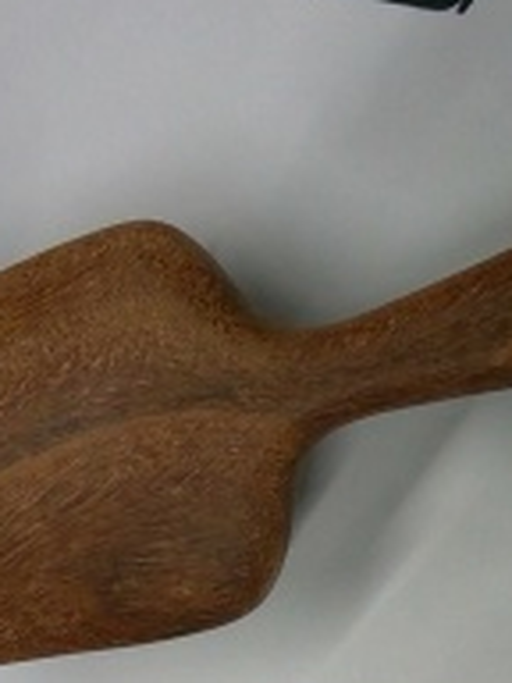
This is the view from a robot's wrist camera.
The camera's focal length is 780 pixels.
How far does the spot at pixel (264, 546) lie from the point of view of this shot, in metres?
0.138 m
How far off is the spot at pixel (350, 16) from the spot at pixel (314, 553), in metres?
0.110 m
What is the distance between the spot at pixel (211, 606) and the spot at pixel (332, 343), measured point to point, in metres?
0.055 m
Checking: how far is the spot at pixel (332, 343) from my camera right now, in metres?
0.131 m
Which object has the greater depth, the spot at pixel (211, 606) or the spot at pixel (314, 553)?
the spot at pixel (314, 553)
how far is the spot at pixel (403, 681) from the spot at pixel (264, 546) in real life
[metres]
0.050 m
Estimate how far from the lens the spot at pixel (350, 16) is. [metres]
0.158 m
